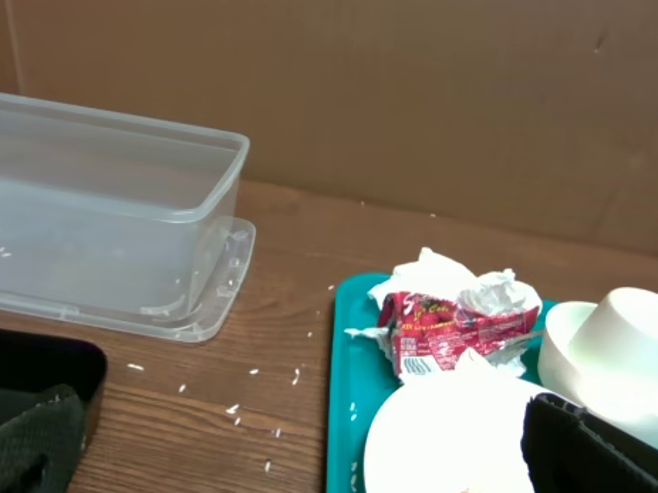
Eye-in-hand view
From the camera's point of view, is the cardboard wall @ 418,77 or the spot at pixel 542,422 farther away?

cardboard wall @ 418,77

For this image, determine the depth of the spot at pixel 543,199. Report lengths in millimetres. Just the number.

609

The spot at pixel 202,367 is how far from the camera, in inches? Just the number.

12.6

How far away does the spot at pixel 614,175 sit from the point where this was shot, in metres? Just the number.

0.587

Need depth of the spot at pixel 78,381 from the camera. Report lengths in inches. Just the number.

10.6

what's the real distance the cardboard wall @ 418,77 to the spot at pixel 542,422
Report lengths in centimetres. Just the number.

51.0

